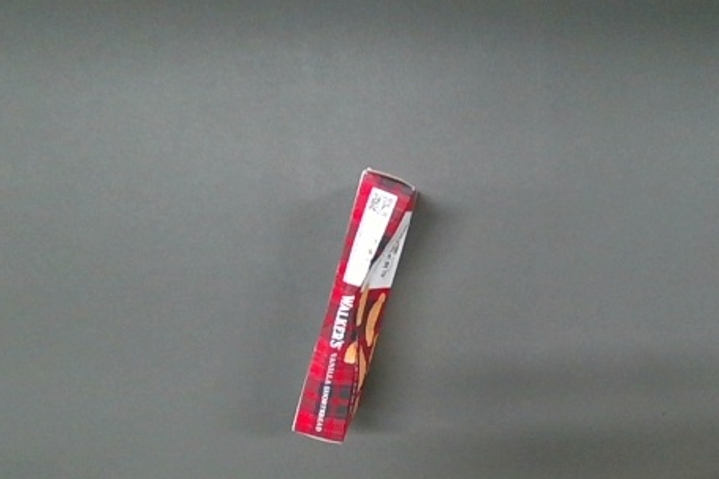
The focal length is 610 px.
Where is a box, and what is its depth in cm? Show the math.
Position in the image: (383, 202)
Endpoints: (320, 439), (392, 177)
Size in pixels = sqrt((392 - 320)**2 + (439 - 177)**2) = 272 px
Real size ~ 21.0 cm
Depth = focal length * real size / size in pixels = 610 * 21.0 / 272 = 47.1 cm
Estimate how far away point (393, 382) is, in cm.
57.6
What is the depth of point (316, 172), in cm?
54.8
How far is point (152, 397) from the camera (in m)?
0.58
